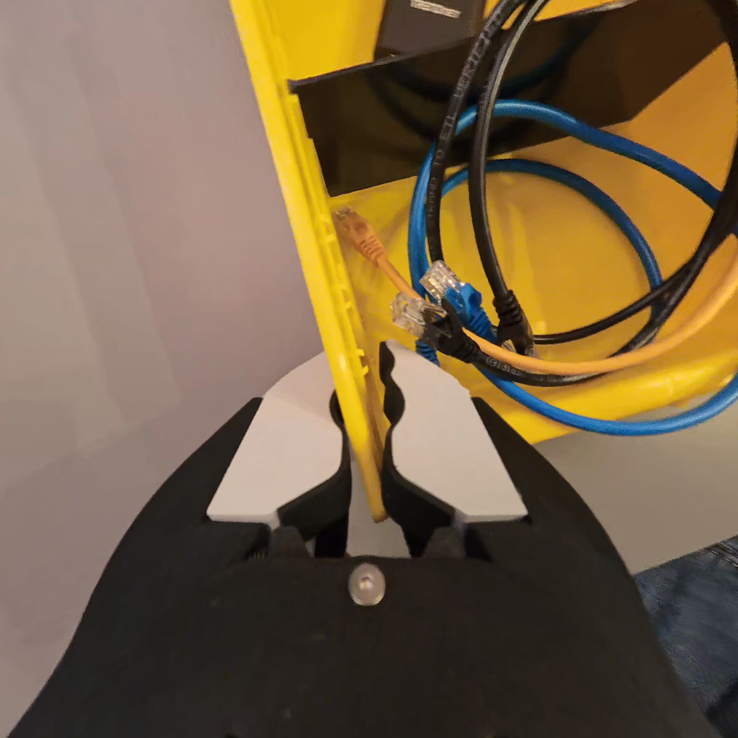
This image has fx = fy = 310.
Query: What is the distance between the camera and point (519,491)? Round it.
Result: 7 cm.
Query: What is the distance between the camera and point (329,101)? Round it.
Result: 12 cm.
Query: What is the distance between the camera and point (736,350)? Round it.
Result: 13 cm.
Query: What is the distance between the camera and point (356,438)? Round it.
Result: 9 cm.
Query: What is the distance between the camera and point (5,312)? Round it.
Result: 17 cm.
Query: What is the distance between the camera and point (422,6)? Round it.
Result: 15 cm.
